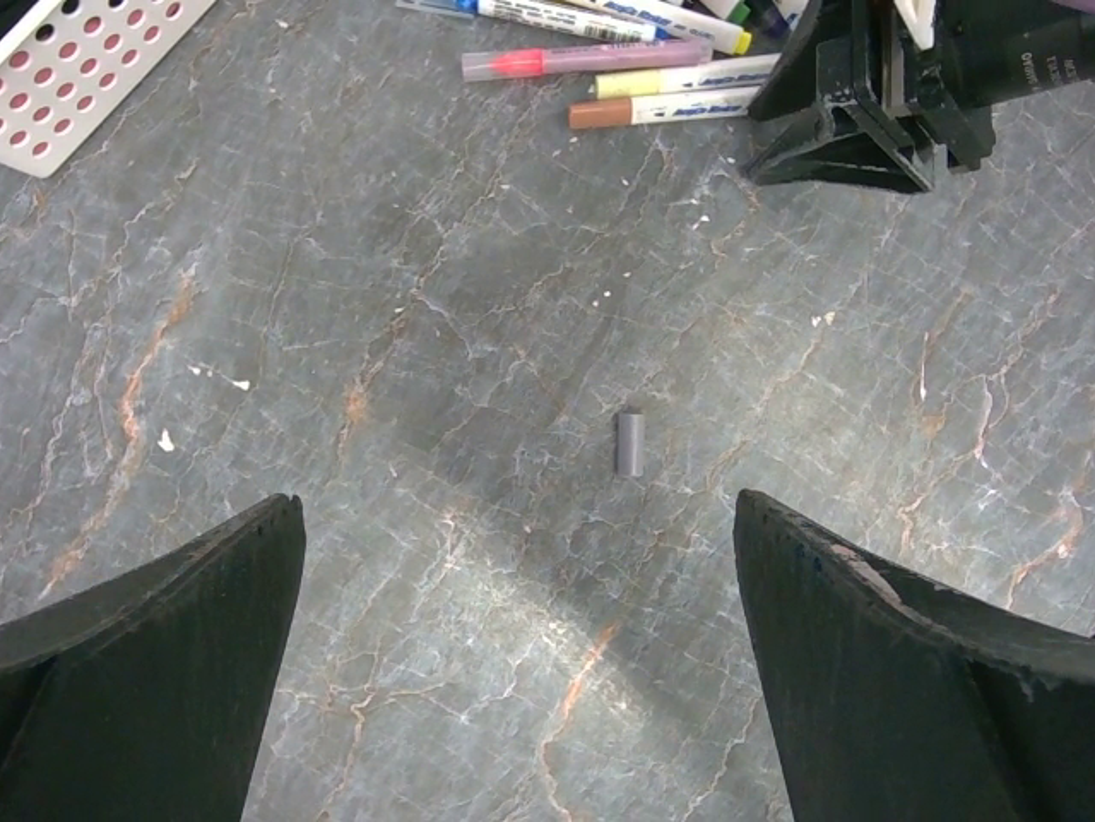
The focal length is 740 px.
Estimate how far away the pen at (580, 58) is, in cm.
34.9
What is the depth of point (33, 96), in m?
0.310
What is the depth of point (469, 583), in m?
0.366
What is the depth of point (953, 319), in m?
0.365
